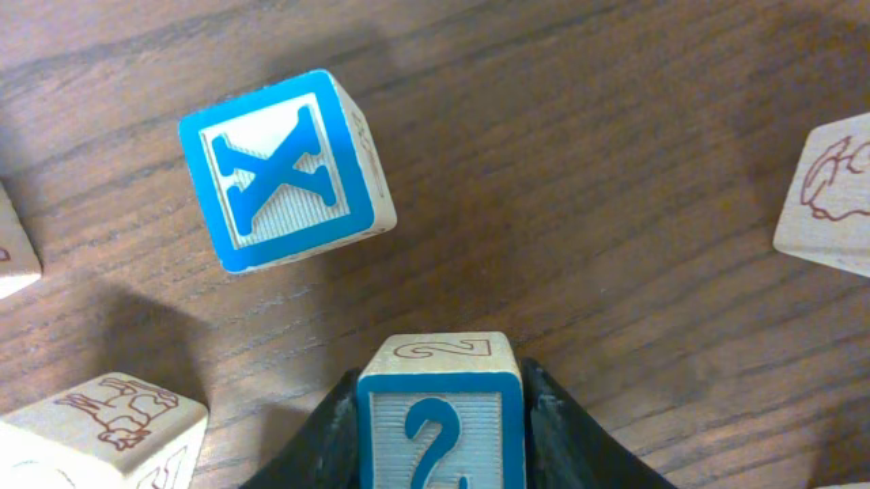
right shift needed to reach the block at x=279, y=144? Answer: no
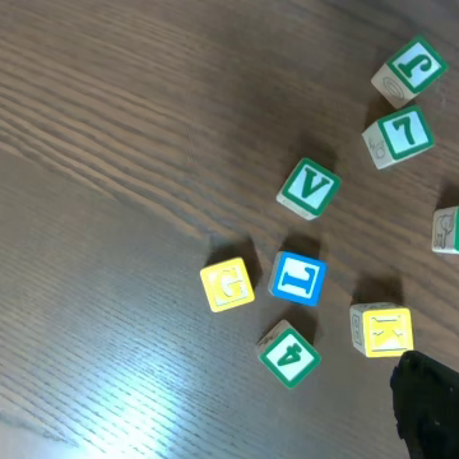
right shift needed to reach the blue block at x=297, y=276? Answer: yes
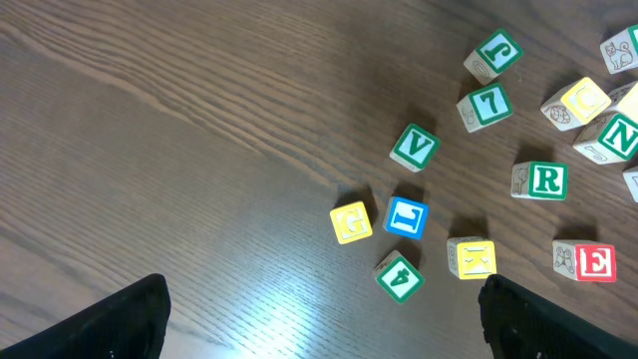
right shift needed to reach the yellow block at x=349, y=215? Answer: yes
